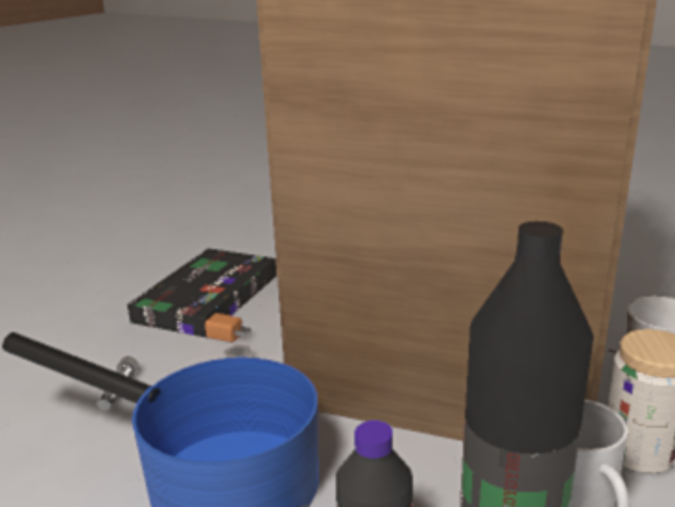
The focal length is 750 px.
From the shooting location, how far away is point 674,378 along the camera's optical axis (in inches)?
26.63

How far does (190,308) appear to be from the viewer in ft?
3.338

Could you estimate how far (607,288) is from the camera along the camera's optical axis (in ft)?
2.170

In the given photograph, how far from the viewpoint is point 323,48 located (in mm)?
675

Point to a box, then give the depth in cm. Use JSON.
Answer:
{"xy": [201, 292], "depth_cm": 106.3}

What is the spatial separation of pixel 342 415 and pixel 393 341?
123mm

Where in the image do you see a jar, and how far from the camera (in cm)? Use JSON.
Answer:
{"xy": [653, 397], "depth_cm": 68.2}

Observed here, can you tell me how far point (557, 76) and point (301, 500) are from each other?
0.436 metres

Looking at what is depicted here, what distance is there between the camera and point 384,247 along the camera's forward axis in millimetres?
728

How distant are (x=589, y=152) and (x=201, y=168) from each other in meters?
1.216

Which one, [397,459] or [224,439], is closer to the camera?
[397,459]

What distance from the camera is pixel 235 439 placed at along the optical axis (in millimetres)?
794

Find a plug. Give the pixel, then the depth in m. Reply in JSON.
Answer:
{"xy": [225, 329], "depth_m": 0.981}

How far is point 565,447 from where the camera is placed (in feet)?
1.732

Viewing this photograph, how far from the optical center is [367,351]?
78.3cm

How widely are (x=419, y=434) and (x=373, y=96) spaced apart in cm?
36.1

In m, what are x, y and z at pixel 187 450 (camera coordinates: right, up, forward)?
(-0.157, -0.207, 0.780)

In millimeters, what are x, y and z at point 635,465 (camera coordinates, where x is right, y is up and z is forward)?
(295, -210, 717)
